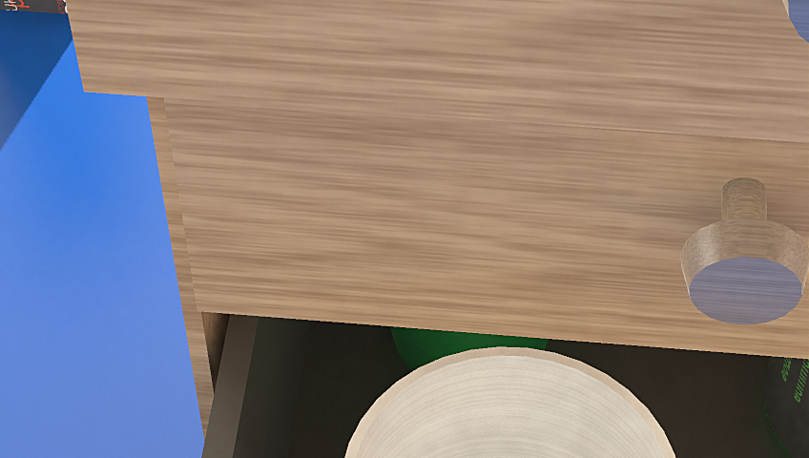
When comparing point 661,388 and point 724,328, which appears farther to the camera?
point 661,388

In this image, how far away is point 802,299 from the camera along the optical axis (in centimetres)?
44.5

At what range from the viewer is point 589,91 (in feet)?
1.075

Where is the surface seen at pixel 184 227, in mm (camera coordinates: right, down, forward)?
(-53, 0, 448)

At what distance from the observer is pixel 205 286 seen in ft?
1.528

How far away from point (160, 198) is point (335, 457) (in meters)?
0.281

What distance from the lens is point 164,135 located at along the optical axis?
0.440m

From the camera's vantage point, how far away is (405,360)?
0.620m

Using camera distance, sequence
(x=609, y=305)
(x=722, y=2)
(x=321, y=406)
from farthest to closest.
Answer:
1. (x=321, y=406)
2. (x=609, y=305)
3. (x=722, y=2)

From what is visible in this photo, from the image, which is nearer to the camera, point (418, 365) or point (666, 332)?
point (666, 332)

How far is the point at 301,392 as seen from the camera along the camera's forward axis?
616mm

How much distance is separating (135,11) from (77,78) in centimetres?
58.7

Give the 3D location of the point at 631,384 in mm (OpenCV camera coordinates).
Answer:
(75, 51, 617)

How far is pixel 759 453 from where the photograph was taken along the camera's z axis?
600 millimetres

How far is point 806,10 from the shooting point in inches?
10.62

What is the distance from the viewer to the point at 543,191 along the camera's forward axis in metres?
0.424

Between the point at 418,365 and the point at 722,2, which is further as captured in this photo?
the point at 418,365

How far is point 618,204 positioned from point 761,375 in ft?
0.698

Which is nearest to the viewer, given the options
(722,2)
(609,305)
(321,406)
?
(722,2)

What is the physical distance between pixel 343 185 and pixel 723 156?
0.086 meters

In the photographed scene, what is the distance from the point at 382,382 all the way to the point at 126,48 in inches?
11.87

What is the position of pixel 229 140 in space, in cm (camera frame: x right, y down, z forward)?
(-3.9, -2.0, 42.2)

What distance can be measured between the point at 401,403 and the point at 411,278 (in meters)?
0.080
